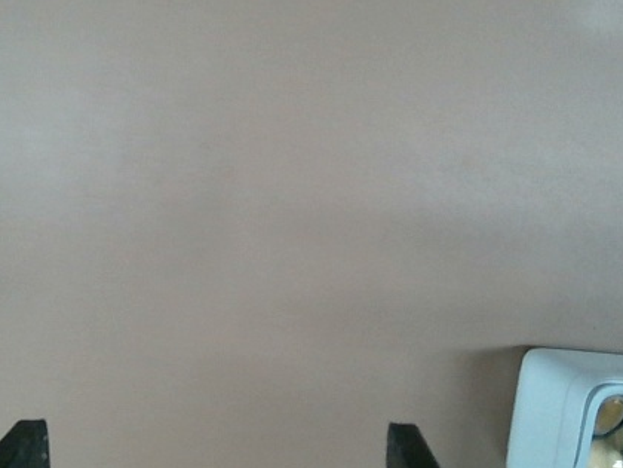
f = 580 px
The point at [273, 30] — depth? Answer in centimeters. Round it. roughly 53 cm
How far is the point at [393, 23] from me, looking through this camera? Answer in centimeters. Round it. roughly 54 cm
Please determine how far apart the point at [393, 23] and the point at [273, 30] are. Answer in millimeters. roughly 111 mm
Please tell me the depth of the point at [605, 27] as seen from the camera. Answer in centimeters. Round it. roughly 57 cm
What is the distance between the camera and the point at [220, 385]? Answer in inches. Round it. roughly 22 in
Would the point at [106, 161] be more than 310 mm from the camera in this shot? yes
